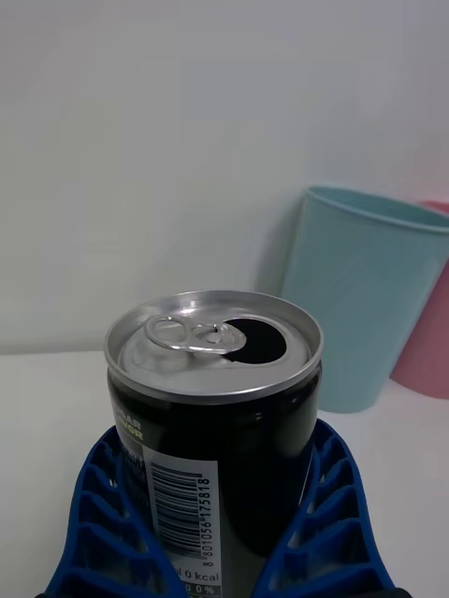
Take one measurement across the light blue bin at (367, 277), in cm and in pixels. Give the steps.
Actual size ~ 26.5 cm
Edge pixels: (331, 410), (384, 197)
Apparent size = sqrt((384 - 331)**2 + (410 - 197)**2) = 219 px
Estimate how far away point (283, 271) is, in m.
0.479
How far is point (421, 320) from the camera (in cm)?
45.0
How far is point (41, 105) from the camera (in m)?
0.324
